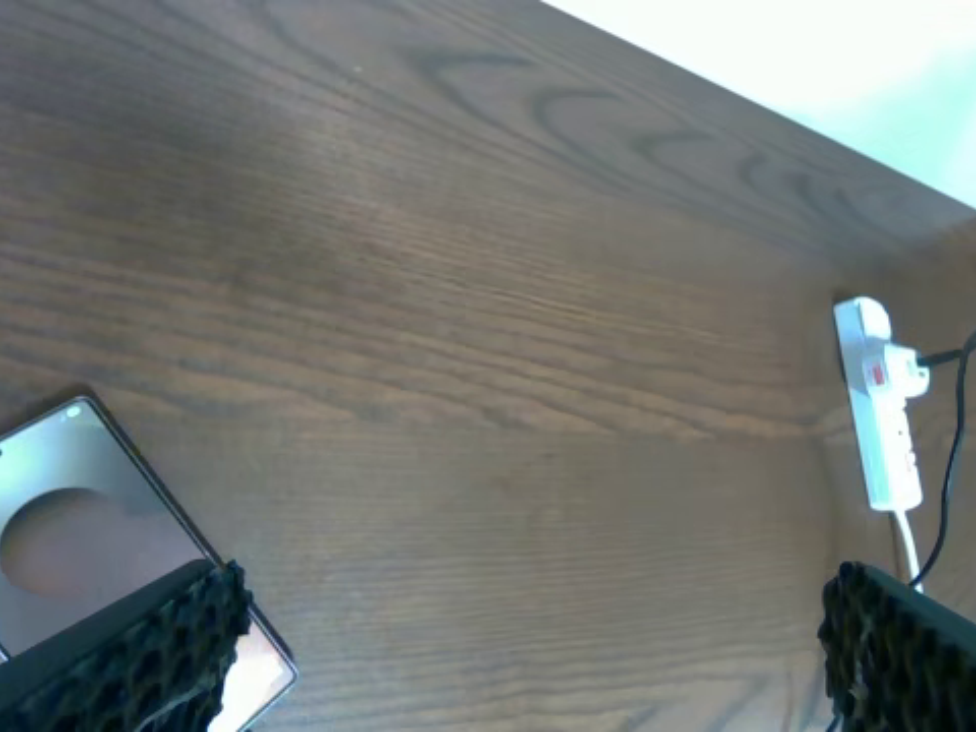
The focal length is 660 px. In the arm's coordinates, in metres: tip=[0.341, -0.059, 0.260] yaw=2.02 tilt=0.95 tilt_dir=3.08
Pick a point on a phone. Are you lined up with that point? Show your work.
Phone: at (45, 525)
Spot straight below the gripper: (210, 592)
Gap right in the picture ~ -0.069 m
Gap up in the picture ~ 0.025 m
Picture right, in the arm's axes = (cos(yaw), sin(yaw)) = (cos(2.02), sin(2.02)) = (-0.434, 0.901)
Picture up, in the arm's axes = (-sin(yaw), cos(yaw)) = (-0.901, -0.434)
Move = gap right * picture right + gap up * picture up = -0.069 * (-0.434, 0.901) + 0.025 * (-0.901, -0.434) = (0.007, -0.073) m
New position = tip + move = (0.341, -0.059) + (0.007, -0.073) = (0.348, -0.132) m
Distance to move = sqrt(0.007**2 + (-0.073)**2) = 0.073 m
Lined up (within 0.02 m)? 0.073 >= 0.02, so no
